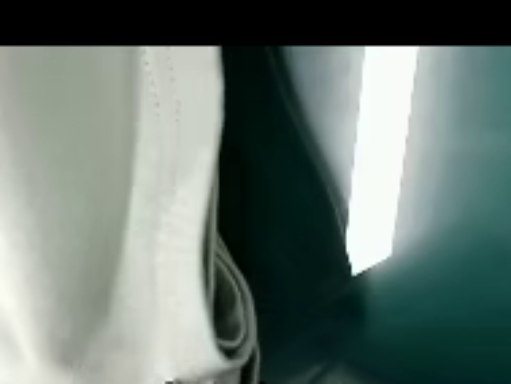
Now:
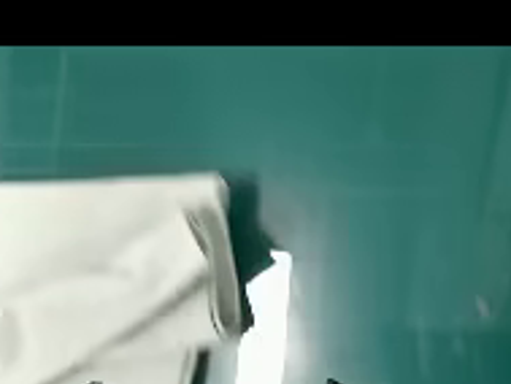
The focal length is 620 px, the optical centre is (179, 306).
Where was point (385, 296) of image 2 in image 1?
out of view
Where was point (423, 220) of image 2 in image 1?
out of view
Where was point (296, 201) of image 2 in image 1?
out of view
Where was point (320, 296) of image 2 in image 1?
out of view
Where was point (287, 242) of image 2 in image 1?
out of view
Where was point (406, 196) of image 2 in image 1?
out of view
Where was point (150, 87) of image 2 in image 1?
out of view
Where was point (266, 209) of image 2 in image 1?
out of view
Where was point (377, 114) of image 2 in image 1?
out of view
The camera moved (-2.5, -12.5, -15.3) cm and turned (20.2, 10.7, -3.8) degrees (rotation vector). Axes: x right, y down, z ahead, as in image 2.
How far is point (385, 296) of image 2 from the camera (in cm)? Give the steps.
Match in image 1: out of view, so can't triangulate
Estimated depth ≈ 29.3 cm
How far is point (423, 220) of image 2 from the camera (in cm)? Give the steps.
Match in image 1: out of view, so can't triangulate
Estimated depth ≈ 28.5 cm
